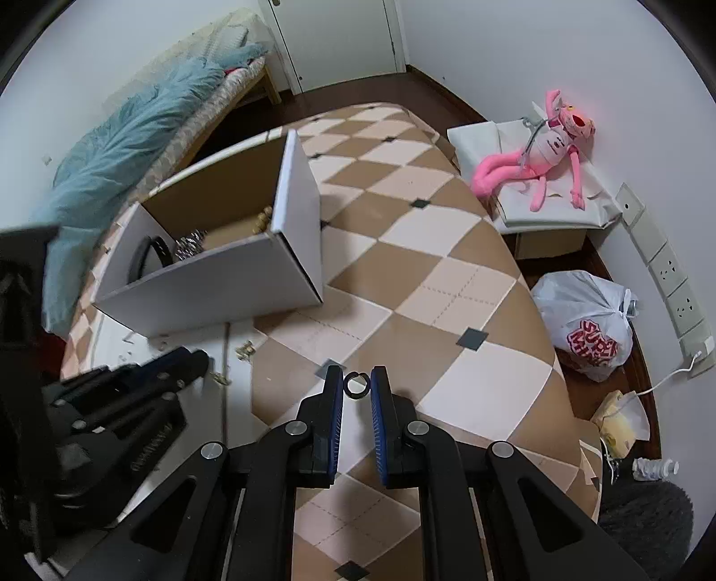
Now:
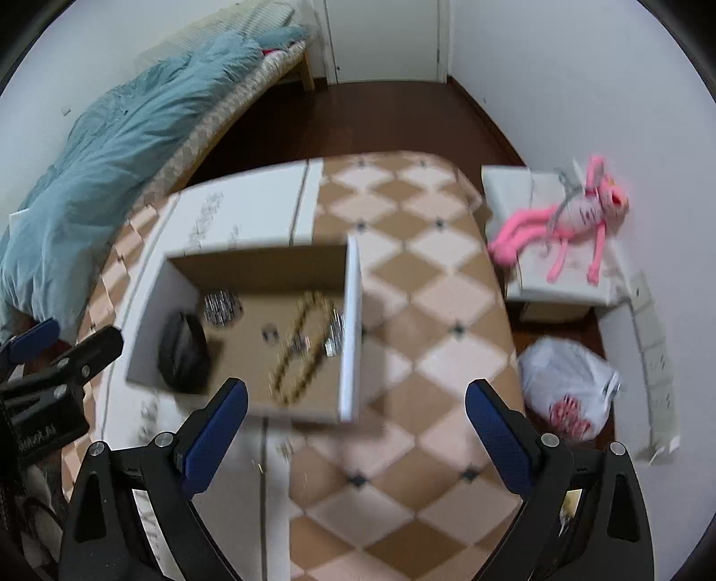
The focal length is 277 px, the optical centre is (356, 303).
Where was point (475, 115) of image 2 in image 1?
[438, 95]
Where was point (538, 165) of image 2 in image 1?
[502, 119]
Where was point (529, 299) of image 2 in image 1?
[517, 230]
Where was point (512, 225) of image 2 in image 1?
[485, 167]
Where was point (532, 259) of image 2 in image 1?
[511, 194]
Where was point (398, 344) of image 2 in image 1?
[359, 228]
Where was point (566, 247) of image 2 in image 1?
[544, 180]
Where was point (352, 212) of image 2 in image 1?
[308, 149]
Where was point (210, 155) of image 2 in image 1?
hidden
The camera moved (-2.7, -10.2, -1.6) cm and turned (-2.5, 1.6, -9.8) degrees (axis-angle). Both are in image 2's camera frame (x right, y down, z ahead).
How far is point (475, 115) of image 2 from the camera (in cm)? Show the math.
Match in image 1: (438, 95)
Lens distortion: too large to triangulate
Depth: about 124.4 cm
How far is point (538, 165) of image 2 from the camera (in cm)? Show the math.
Match in image 1: (502, 119)
Lens distortion: too large to triangulate
Depth: about 77.1 cm
